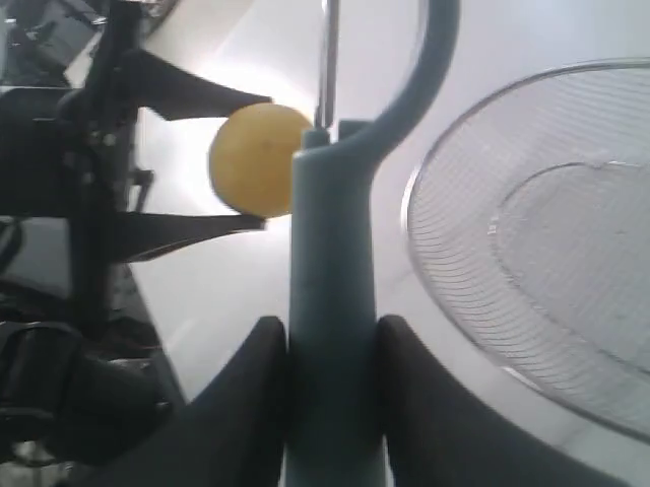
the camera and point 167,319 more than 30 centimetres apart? yes
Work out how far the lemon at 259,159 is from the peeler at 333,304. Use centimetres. approximately 15.9 centimetres
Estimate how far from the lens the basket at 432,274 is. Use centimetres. approximately 42.6 centimetres
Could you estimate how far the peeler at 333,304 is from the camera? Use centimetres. approximately 10.4 centimetres
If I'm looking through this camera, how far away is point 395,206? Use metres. approximately 0.490 metres
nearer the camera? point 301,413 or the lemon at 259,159 point 301,413
